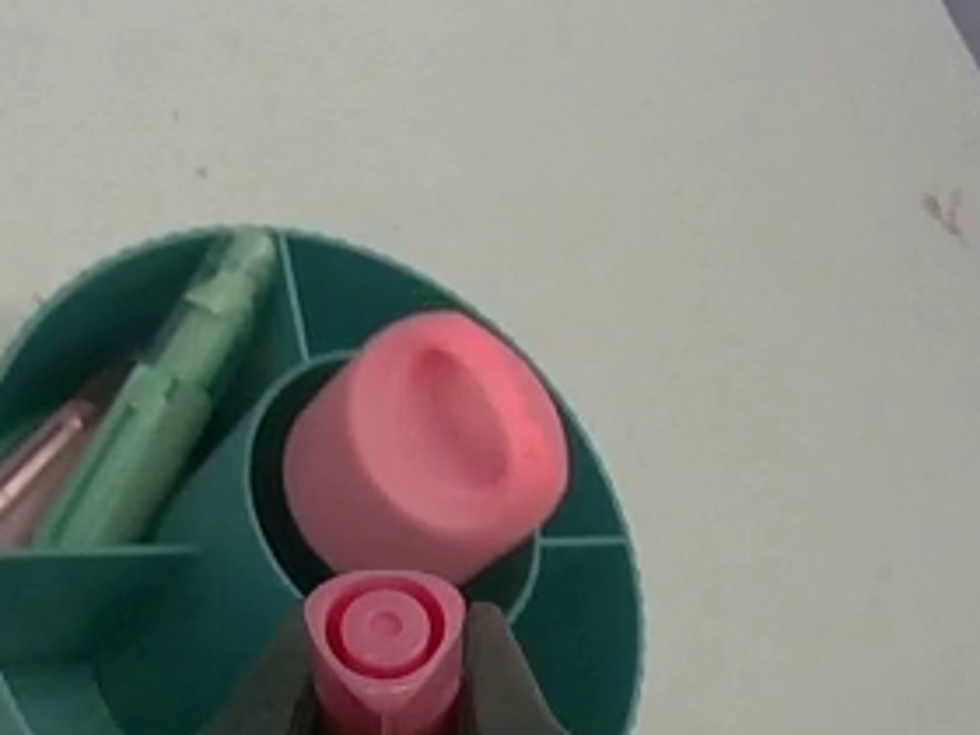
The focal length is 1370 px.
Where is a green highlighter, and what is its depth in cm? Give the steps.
Position in the image: (131, 470)
Endpoints: (130, 375), (206, 420)
Apparent size = sqrt((206 - 130)^2 + (420 - 375)^2) = 88 px
Real size: about 1.7 cm
Depth = focal length * real size / apparent size = 1370 * 1.7 / 88 = 26.5 cm
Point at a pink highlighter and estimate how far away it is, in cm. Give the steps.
Position in the image: (425, 456)
Endpoints: (326, 560), (524, 362)
Apparent size = sqrt((524 - 326)^2 + (560 - 362)^2) = 280 px
Real size: about 4.7 cm
Depth = focal length * real size / apparent size = 1370 * 4.7 / 280 = 23.0 cm
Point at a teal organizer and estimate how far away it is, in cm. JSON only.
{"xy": [61, 666], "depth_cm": 28.8}
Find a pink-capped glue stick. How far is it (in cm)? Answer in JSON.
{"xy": [379, 628], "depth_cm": 12.2}
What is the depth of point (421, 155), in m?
0.467
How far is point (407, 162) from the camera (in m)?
0.461
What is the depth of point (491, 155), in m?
0.485
